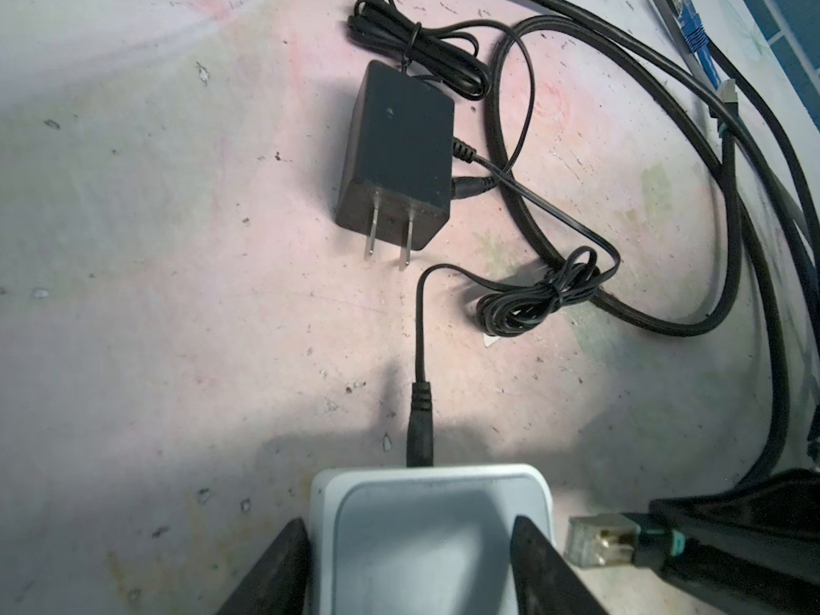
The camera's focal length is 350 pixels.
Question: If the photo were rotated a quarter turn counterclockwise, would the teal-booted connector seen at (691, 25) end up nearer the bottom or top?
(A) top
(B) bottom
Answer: (A) top

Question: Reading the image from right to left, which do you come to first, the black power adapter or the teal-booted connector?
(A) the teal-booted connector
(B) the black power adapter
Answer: (A) the teal-booted connector

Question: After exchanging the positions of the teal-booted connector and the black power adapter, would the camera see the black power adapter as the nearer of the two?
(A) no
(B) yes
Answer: (A) no

